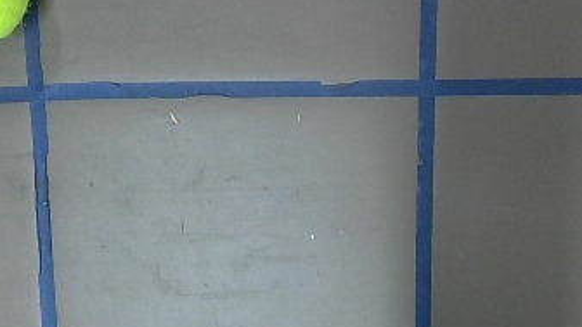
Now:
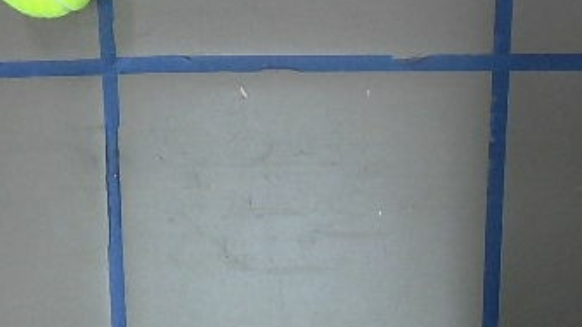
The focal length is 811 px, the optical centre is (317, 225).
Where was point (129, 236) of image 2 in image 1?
[60, 264]
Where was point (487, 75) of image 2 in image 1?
[414, 100]
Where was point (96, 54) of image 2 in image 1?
[23, 81]
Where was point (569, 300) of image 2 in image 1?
[498, 318]
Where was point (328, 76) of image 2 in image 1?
[258, 102]
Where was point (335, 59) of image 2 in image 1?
[264, 85]
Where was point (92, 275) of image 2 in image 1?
[23, 304]
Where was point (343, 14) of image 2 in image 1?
[272, 41]
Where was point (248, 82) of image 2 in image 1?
[178, 108]
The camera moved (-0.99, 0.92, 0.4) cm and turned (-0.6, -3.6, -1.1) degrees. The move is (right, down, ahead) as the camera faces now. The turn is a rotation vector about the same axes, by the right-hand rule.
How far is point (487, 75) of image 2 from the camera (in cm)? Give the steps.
Match in image 1: (414, 100)
Lens distortion: small
With the camera's turn undone = (414, 100) rotated by (0.6, 3.6, 1.1) degrees = (469, 92)
Parallax in x = 469 - 487 = -18 px
Pixels from centre = 469 - 317 = 152 px
Depth = (focal length * move right - pixels from centre * move ahead) / parallax = (811 * (-0.99) - 152 * 0.4) / (-18) = (-802.89 - 60.8) / (-18) = -863.69 / (-18) = 48.0 cm
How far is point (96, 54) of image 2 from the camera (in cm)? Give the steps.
Match in image 1: (23, 81)
Lens distortion: small
With the camera's turn undone = (23, 81) rotated by (0.6, 3.6, 1.1) degrees = (82, 70)
Parallax in y = 70 - 54 = 16 px
Pixels from centre = 70 - 225 = -155 px
Depth = (focal length * move down - pixels from centre * move ahead) / parallax = (811 * 0.92 - (-155) * 0.4) / 16 = (746.12 - (-62)) / 16 = 808.12 / 16 = 50.5 cm
